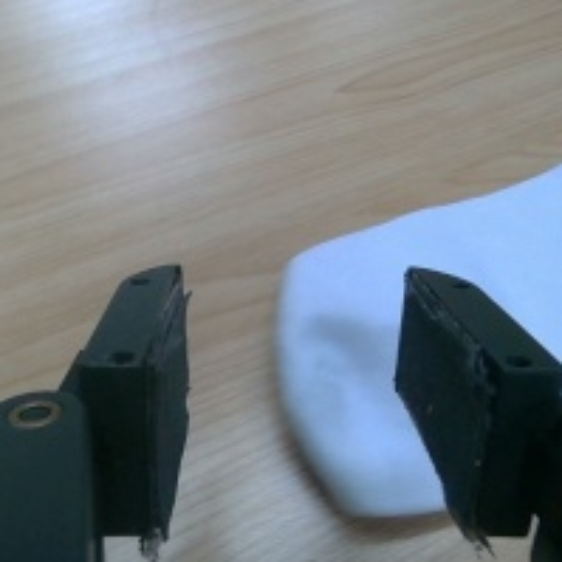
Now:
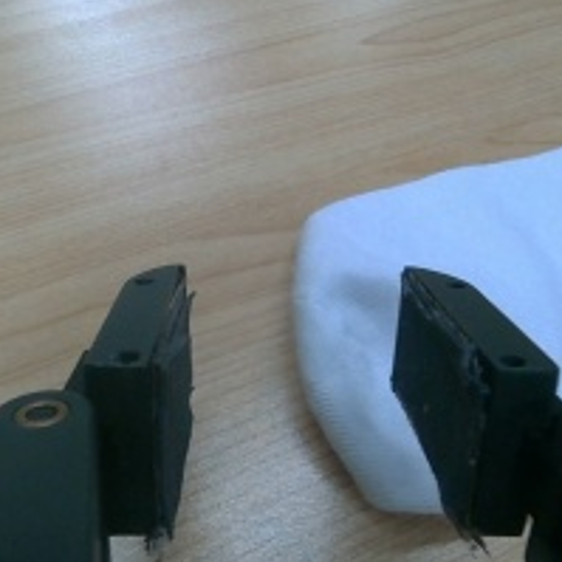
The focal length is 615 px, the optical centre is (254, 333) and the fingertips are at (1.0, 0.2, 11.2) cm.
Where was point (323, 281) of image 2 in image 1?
[300, 321]
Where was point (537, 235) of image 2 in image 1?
[491, 268]
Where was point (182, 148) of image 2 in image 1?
[180, 199]
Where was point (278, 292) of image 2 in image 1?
[263, 328]
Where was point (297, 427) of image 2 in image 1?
[281, 446]
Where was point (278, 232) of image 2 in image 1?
[263, 275]
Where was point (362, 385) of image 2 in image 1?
[335, 409]
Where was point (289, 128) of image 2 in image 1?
[273, 176]
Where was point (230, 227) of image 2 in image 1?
[221, 271]
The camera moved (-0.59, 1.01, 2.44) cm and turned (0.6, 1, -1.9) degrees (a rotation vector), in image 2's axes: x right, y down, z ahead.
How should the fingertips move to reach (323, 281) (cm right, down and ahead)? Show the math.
Same point in image 1: (300, 321)
Lens distortion: small
Without the rotation = (300, 321) rotated by (-0.6, -1, 1.9) degrees = (289, 329)
Disparity in y = 329 - 281 = 48 px
Pixels from centre = 329 - 333 = -4 px
Depth = (focal length × move down - pixels from centre × move ahead) / disparity = (615 × 1.01 - (-4) × 2.44) / 48 = (621.15 - (-9.76)) / 48 = 630.91 / 48 = 13.1 cm
Right of the camera = (x - centre x) × depth / focal length = (323 - 254) × 13.1 / 615 = 1.5 cm
Down from the camera = (y - centre y) × depth / focal length = (281 - 333) × 13.1 / 615 = -1.1 cm
Offset = (right, down, depth) - fingertips = (1.5, -1.1, 13.1) - (1.0, 0.2, 11.2) = (0.5, -1.3, 1.9) cm
If I closed now, would that point be between the fingertips? no
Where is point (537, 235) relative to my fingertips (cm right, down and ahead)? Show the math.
Same point in image 1: (491, 268)
Lens distortion: small
Without the rotation = (491, 268) rotated by (-0.6, -1, 1.9) degrees = (480, 283)
Disparity in x = 480 - 537 = -57 px
Pixels from centre = 480 - 254 = 226 px
Depth = (focal length × move right - pixels from centre × move ahead) / disparity = (615 × (-0.59) - 226 × 2.44) / (-57) = (-362.85 - 551.44) / (-57) = -914.29 / (-57) = 16.0 cm
Right of the camera = (x - centre x) × depth / focal length = (537 - 254) × 16.0 / 615 = 7.4 cm
Down from the camera = (y - centre y) × depth / focal length = (235 - 333) × 16.0 / 615 = -2.5 cm
Offset = (right, down, depth) - fingertips = (7.4, -2.5, 16.0) - (1.0, 0.2, 11.2) = (6.4, -2.7, 4.8) cm
If I closed now, would that point be between the fingertips? no
